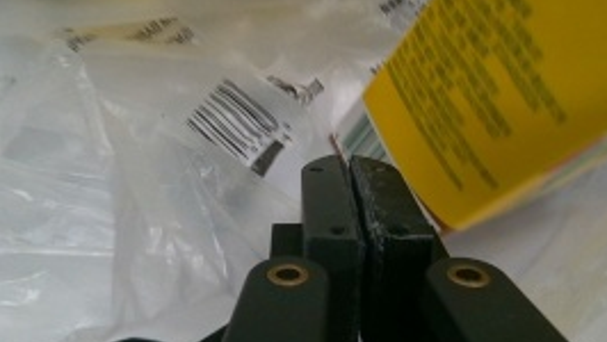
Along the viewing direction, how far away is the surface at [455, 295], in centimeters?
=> roughly 6.9 cm
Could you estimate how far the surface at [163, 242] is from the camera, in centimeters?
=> roughly 10.2 cm
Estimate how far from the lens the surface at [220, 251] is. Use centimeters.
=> roughly 10.4 cm
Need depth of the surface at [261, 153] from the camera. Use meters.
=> roughly 0.120 m
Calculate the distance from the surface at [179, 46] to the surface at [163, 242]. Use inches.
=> roughly 2.4 in
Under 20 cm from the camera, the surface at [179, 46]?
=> yes
